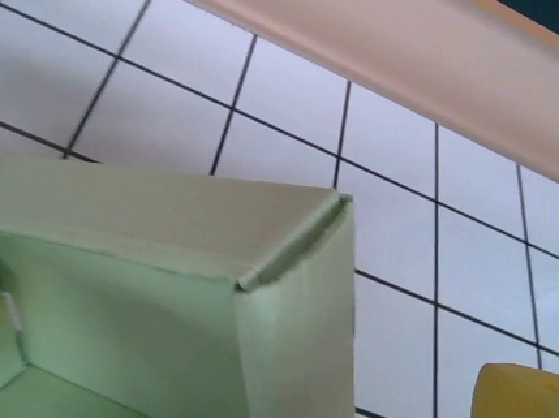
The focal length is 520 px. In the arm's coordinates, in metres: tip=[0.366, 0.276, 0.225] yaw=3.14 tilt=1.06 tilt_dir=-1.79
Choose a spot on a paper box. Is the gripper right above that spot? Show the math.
Paper box: at (130, 413)
Going straight down, the gripper lands at: (229, 397)
Gap right in the picture ≈ 0.001 m
Gap up in the picture ≈ 0.016 m, after correcting for the viewing angle (in raw pixels, the point is below the landing spot)
Picture right, in the arm's axes = (cos(yaw), sin(yaw)) = (cos(3.14), sin(3.14)) = (-1.000, 0.002)
Picture up, in the arm's axes = (-sin(yaw), cos(yaw)) = (-0.002, -1.000)
Move = gap right × picture right + gap up × picture up = 0.001 × (-1.000, 0.002) + 0.016 × (-0.002, -1.000) = (-0.001, -0.016) m
Target = tip + move = (0.366, 0.276) + (-0.001, -0.016) = (0.365, 0.260) m
Distance to move = √((-0.001)² + (-0.016)²) = 0.016 m
Lined up (within 0.02 m)? 0.016 < 0.02, so yes
